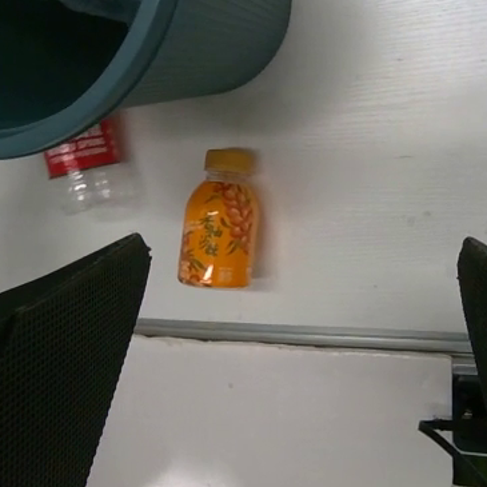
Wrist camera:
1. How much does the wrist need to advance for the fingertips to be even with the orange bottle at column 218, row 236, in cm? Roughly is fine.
16
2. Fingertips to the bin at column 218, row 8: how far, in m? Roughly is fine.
0.19
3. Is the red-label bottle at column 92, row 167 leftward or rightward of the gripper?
left
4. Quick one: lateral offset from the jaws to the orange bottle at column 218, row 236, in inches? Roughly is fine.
3 left
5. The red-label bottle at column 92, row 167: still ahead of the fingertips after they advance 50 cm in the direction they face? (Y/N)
N
